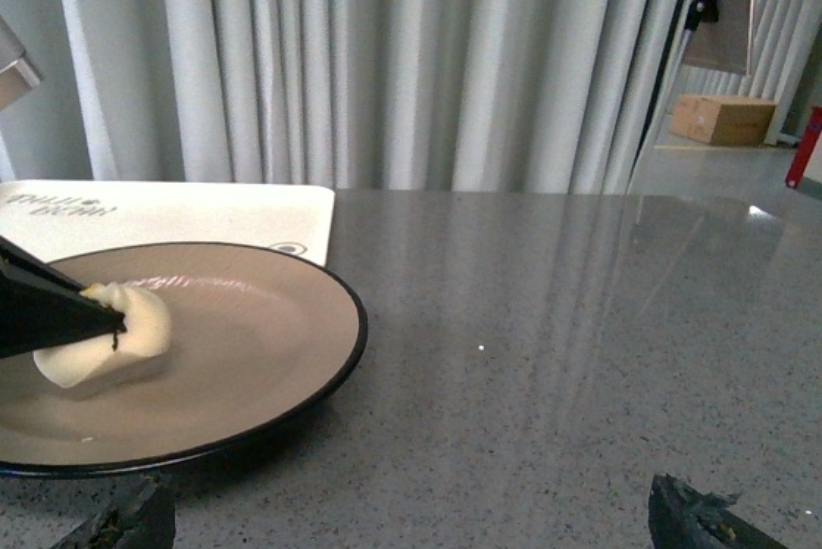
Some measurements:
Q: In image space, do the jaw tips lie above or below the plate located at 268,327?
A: Below
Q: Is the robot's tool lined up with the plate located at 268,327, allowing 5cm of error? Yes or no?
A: No
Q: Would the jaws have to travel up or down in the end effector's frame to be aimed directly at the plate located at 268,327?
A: down
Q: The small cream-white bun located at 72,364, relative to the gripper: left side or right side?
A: left
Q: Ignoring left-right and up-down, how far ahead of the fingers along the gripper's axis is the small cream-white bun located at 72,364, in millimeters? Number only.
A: 166
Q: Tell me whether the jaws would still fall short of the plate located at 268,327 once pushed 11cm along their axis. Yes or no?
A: Yes
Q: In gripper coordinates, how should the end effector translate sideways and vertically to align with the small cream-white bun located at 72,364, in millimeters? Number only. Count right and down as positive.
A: -143, 72
